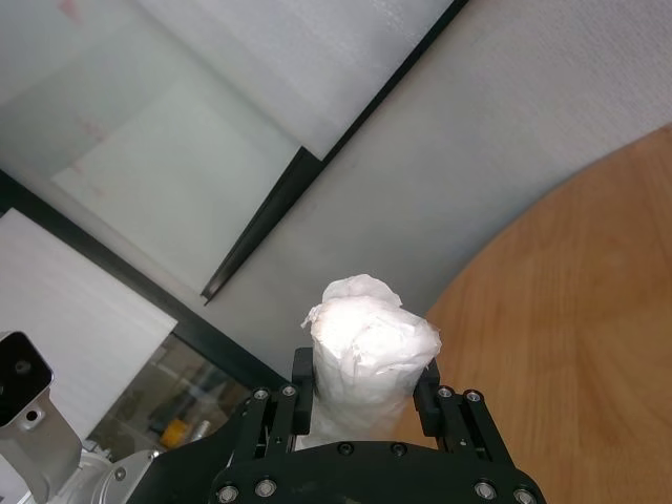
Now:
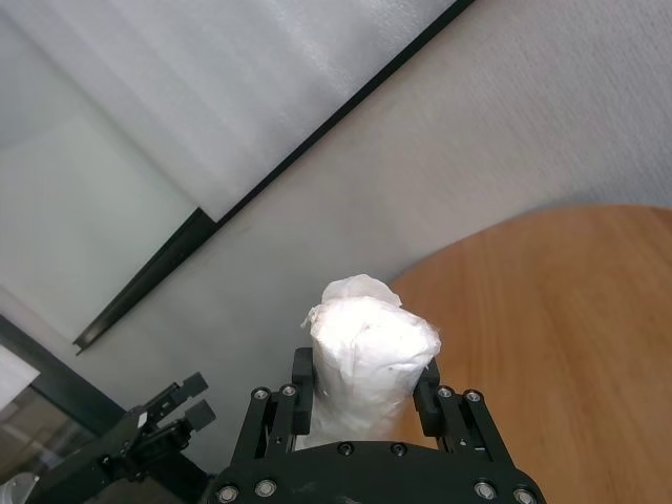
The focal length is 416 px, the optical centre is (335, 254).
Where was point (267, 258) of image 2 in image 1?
[377, 195]
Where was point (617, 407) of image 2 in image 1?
out of view
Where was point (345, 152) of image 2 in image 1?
[467, 52]
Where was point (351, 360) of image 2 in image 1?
moved
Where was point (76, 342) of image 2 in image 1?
[202, 294]
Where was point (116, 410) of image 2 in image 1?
[240, 351]
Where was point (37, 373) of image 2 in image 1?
[175, 322]
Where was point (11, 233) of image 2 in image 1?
[135, 198]
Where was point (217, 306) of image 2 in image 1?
[328, 251]
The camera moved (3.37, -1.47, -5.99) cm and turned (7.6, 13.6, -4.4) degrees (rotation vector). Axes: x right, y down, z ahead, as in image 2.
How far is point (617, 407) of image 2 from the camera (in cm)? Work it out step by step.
Same point in image 1: out of view, so can't triangulate
Estimated depth ≈ 26.2 cm
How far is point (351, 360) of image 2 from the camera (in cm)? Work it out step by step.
Same point in image 1: it moved, so can't triangulate
Estimated depth ≈ 14.4 cm
